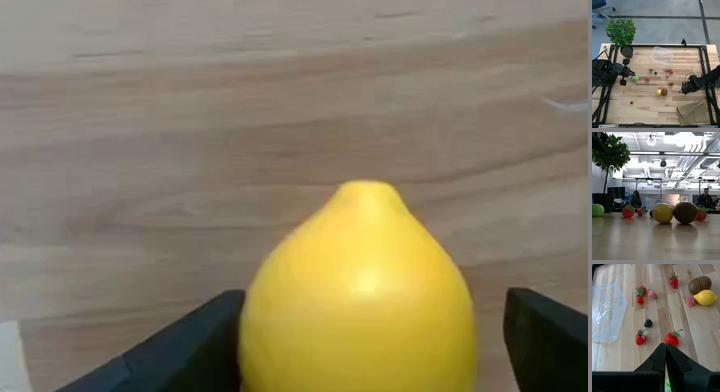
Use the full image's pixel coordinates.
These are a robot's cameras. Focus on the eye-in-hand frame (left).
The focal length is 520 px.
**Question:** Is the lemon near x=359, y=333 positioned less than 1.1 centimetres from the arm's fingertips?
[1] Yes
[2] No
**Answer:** 2

